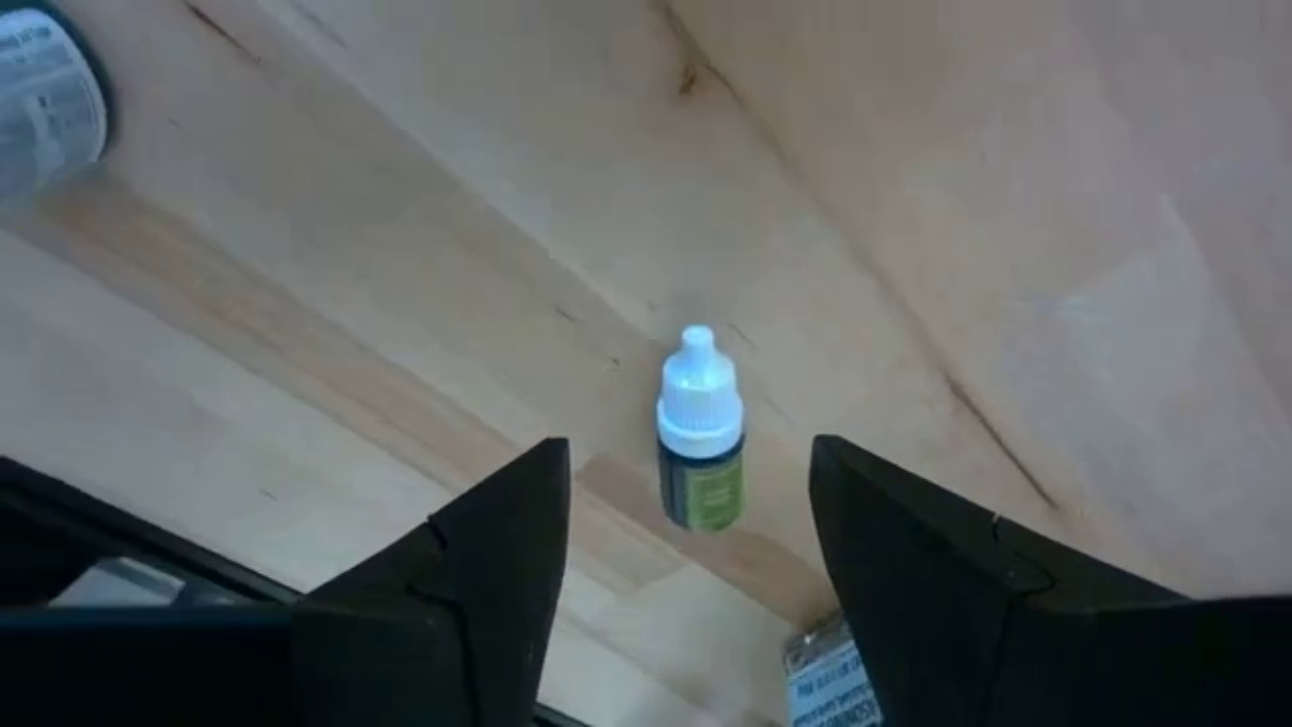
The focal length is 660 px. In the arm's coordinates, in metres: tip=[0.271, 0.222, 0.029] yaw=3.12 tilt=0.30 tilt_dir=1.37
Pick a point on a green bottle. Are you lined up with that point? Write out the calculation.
Green bottle: at (701, 433)
Spot straight below the gripper: (702, 386)
Error right in the picture ≈ 0.001 m
Error up in the picture ≈ -0.010 m
Picture right, in the arm's axes = (cos(yaw), sin(yaw)) = (cos(3.12), sin(3.12)) = (-1.000, 0.022)
Picture up, in the arm's axes = (-sin(yaw), cos(yaw)) = (-0.022, -1.000)
Move = error right * picture right + error up * picture up = 0.001 * (-1.000, 0.022) + (-0.010) * (-0.022, -1.000) = (-0.001, 0.010) m
New position = tip + move = (0.271, 0.222) + (-0.001, 0.010) = (0.270, 0.232) m
Length of the move = sqrt((-0.001)^2 + 0.010^2) = 0.010 m
Lined up (within 0.02 m)? 0.010 < 0.02, so yes
